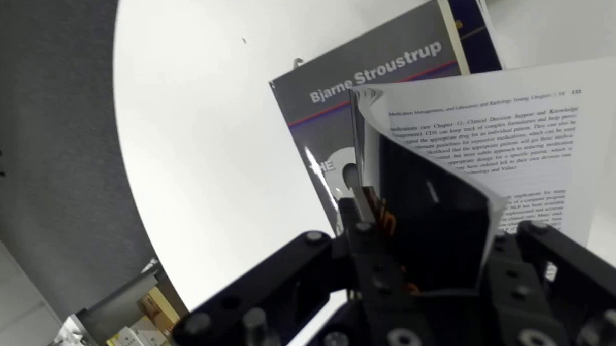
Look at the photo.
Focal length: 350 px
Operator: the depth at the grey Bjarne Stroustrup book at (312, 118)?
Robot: 31 centimetres
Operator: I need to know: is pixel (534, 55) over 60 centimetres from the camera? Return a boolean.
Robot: false
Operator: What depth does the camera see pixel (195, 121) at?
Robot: 56 centimetres
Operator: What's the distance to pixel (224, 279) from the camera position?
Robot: 72 centimetres
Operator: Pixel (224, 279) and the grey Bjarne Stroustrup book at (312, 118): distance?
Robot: 52 centimetres
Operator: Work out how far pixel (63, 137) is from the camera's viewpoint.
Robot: 302 centimetres
